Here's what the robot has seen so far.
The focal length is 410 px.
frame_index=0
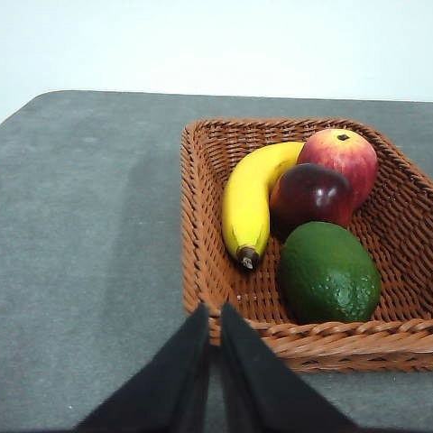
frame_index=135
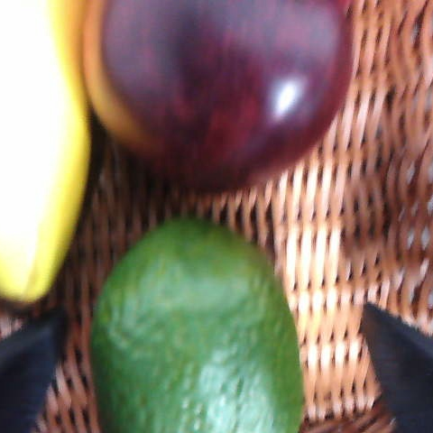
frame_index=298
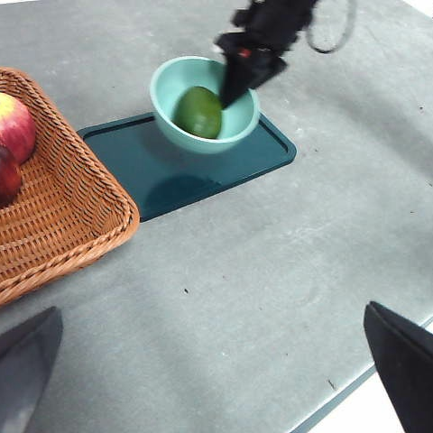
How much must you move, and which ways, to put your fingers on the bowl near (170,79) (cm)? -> Left 5.4 cm, up 5.4 cm, forward 40.6 cm
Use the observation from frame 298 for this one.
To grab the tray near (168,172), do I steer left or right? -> Left
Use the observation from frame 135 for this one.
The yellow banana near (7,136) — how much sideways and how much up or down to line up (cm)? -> Left 5.2 cm, up 5.4 cm
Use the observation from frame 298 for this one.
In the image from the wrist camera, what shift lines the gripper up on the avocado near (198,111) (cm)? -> Left 2.0 cm, up 1.9 cm
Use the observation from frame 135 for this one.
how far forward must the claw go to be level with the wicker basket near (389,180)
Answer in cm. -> 3.5 cm
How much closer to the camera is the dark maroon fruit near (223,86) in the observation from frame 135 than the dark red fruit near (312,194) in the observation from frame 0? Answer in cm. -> 21.4 cm
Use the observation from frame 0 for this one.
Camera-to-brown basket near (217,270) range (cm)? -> 26.2 cm
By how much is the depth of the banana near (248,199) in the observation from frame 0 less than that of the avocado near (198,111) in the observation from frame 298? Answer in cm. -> 16.4 cm
